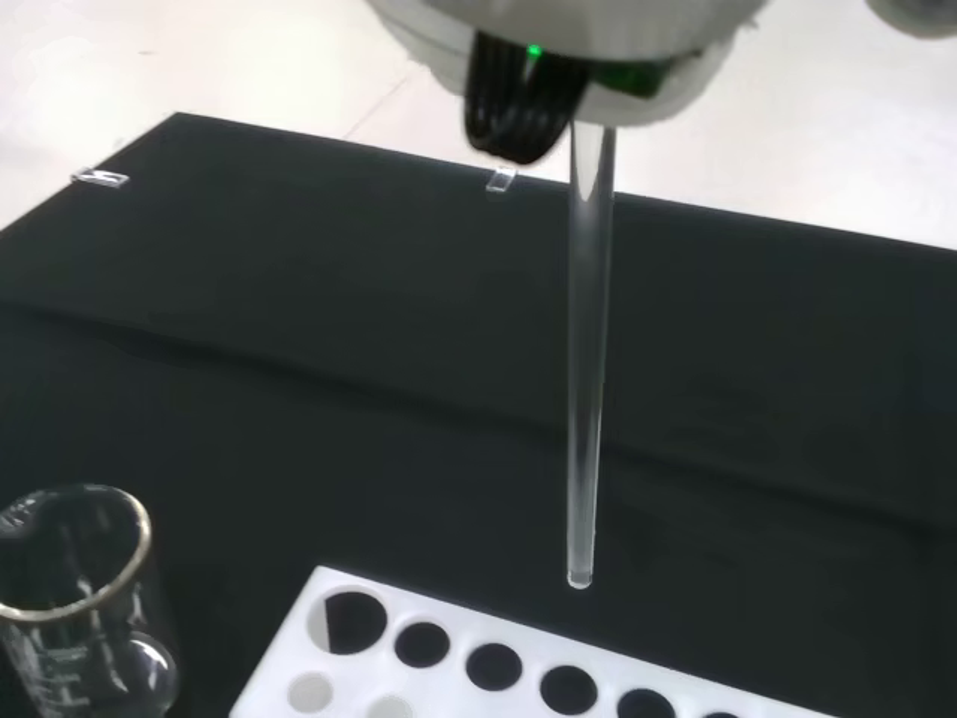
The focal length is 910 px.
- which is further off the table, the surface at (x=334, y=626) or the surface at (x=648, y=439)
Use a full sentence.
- The one that's higher is the surface at (x=334, y=626).
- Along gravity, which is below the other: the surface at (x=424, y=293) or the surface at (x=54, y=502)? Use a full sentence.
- Of the surface at (x=424, y=293) and the surface at (x=54, y=502), the surface at (x=424, y=293) is lower.
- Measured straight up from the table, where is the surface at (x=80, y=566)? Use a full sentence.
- The surface at (x=80, y=566) is 6.2 centimetres above the table.
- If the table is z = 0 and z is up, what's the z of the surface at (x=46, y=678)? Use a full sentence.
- The surface at (x=46, y=678) is 5.2 centimetres above the table.
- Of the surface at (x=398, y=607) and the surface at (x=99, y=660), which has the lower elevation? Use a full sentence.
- The one that's lower is the surface at (x=99, y=660).
